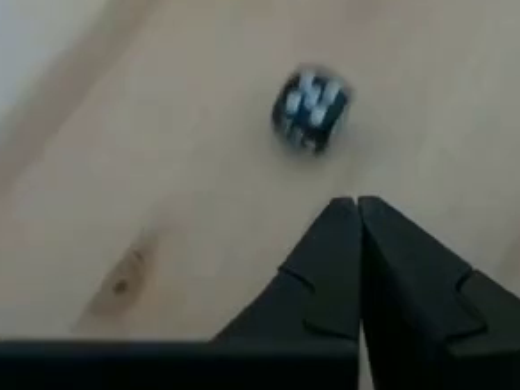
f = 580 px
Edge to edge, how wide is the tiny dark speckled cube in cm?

My estimate is 1.5 centimetres.

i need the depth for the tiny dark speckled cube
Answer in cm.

Around 12.5 centimetres.

